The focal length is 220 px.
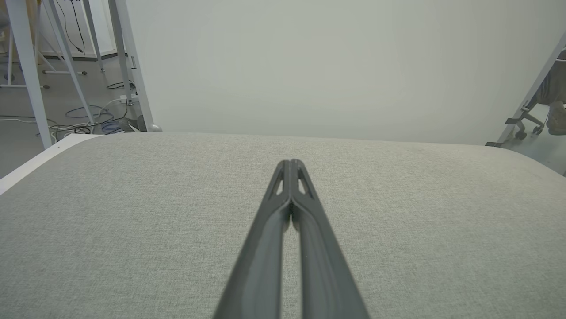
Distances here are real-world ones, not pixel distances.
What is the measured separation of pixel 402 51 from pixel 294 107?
0.334 m

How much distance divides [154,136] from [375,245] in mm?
441

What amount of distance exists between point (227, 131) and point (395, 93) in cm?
54.7

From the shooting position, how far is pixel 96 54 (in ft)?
7.069

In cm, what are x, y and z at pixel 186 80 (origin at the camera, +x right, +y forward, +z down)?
(-28.9, 64.2, -21.3)

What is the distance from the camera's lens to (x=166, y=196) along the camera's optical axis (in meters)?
0.286

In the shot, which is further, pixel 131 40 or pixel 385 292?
pixel 131 40

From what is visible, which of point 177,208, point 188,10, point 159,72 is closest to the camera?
point 177,208

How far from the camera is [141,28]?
22.21 inches

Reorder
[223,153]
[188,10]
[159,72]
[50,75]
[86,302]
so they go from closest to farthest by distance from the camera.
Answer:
[86,302] → [223,153] → [188,10] → [159,72] → [50,75]

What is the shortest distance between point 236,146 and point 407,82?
0.537 meters

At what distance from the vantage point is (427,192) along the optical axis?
0.332 metres

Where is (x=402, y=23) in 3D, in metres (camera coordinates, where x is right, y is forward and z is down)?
(0.307, 0.544, -0.330)

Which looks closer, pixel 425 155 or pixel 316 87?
pixel 425 155

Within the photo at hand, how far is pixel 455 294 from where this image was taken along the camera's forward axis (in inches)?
8.16

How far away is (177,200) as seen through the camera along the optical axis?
28.3cm

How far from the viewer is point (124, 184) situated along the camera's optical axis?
30.3 cm

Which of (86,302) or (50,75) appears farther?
(50,75)

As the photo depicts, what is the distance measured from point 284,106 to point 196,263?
1.761 feet

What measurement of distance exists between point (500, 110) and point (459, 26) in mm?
335

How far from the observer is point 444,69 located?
0.603 m

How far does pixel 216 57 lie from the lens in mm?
602

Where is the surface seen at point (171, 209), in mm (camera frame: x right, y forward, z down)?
(-140, 269, 73)
